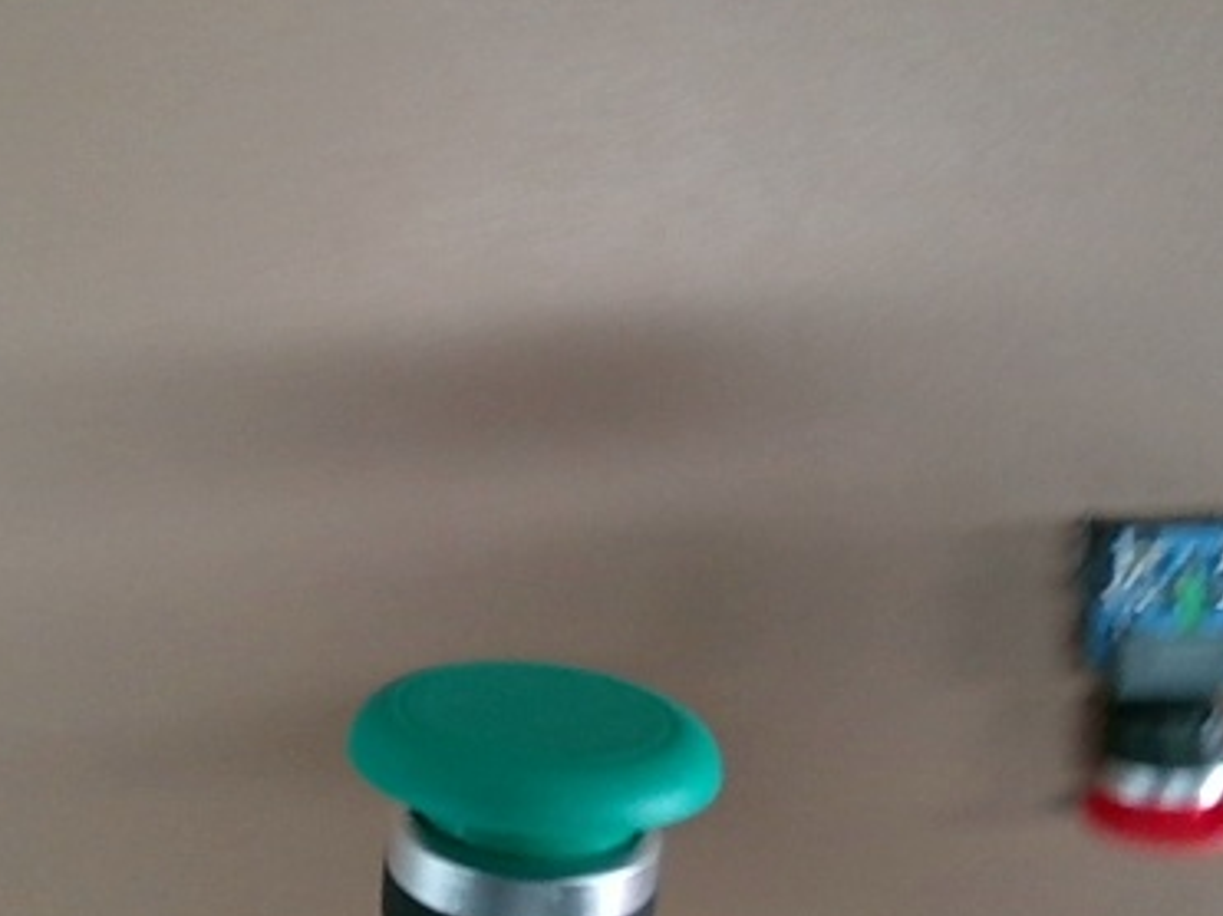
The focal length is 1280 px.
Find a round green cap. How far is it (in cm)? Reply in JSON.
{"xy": [538, 762], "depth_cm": 13.5}
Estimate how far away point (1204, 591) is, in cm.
29.0
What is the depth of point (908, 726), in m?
0.326
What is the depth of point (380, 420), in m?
0.311
